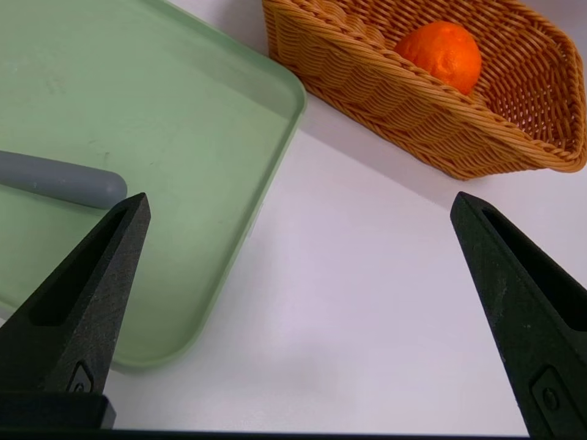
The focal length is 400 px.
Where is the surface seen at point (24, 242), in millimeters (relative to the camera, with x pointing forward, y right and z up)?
(218, -156, -13)

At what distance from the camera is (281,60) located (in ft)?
1.117

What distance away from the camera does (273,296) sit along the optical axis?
0.264m

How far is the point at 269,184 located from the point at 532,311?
8.90 inches

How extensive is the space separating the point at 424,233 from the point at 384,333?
99mm

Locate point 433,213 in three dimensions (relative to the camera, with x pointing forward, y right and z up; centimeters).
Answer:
(35.4, 12.1, 0.6)

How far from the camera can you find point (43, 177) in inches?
8.67

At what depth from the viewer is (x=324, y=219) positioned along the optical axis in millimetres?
307

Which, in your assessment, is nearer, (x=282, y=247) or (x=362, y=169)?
(x=282, y=247)

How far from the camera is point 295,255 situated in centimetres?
28.4

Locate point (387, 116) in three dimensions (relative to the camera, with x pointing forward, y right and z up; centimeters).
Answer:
(34.5, 8.0, 8.8)

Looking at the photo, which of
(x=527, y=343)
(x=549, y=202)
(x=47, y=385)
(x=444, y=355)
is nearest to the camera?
(x=47, y=385)

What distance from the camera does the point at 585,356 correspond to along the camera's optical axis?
0.226 feet

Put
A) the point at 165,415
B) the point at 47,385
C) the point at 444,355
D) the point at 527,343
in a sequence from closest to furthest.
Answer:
1. the point at 47,385
2. the point at 527,343
3. the point at 165,415
4. the point at 444,355

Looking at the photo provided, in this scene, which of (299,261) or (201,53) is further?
(201,53)

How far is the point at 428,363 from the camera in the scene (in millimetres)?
286

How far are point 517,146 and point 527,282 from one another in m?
0.248

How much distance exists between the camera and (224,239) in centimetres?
26.7

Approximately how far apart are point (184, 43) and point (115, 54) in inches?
2.34

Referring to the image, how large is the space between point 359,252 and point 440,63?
164mm

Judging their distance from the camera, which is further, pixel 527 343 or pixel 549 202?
pixel 549 202

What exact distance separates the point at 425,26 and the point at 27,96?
1.014ft

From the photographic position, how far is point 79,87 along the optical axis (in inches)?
10.83
